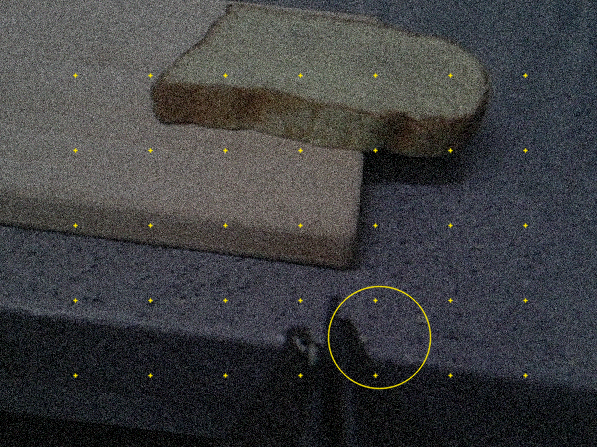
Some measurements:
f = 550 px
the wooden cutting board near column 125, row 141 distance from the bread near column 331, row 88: 9.1 centimeters
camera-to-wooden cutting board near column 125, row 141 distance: 23.1 centimeters
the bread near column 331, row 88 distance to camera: 24.4 centimeters
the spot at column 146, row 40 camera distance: 31.8 centimeters
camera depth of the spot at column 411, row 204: 23.3 centimeters
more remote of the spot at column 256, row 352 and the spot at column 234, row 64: the spot at column 234, row 64
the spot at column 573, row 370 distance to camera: 16.9 centimeters
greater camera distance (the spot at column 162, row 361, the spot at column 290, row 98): the spot at column 290, row 98
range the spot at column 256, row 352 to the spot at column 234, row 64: 14.2 centimeters
